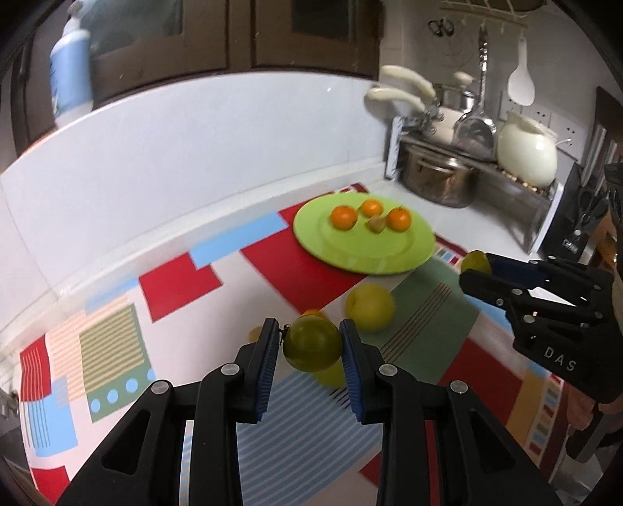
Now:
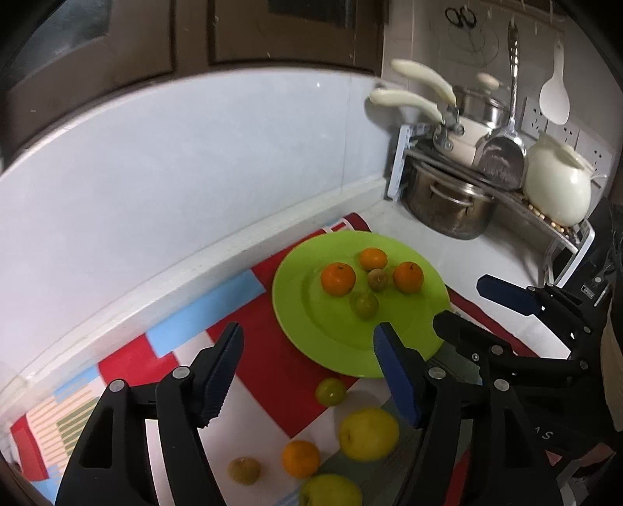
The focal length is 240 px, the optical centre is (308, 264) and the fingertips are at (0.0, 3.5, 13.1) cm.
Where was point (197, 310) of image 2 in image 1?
[234, 236]
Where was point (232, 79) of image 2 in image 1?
[268, 78]
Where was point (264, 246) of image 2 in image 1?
[287, 197]
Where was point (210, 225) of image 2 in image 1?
[249, 174]
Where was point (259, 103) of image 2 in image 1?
[288, 96]
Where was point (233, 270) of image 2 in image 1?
[263, 211]
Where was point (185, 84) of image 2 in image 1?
[235, 77]
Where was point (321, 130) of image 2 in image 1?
[331, 120]
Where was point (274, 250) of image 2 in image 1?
[294, 201]
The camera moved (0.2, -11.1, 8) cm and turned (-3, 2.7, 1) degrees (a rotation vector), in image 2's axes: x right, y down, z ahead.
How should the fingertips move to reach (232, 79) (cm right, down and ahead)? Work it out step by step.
In image 1: (268, 78)
Lens distortion: too large to triangulate
Estimated depth ≈ 16.9 cm
Right of the camera ≈ -7.3 cm
Down from the camera ≈ -17.5 cm
Offset = (right, down, depth) − fingertips = (-7.3, -17.5, 16.9) − (0.0, 3.5, 13.1) = (-7.3, -21.0, 3.8) cm
Between the fingers? no
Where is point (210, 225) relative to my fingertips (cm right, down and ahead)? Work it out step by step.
In image 1: (249, 174)
Lens distortion: too large to triangulate
Estimated depth ≈ 25.2 cm
Right of the camera ≈ -11.1 cm
Down from the camera ≈ -4.4 cm
Offset = (right, down, depth) − fingertips = (-11.1, -4.4, 25.2) − (0.0, 3.5, 13.1) = (-11.1, -7.9, 12.1) cm
Between the fingers? no
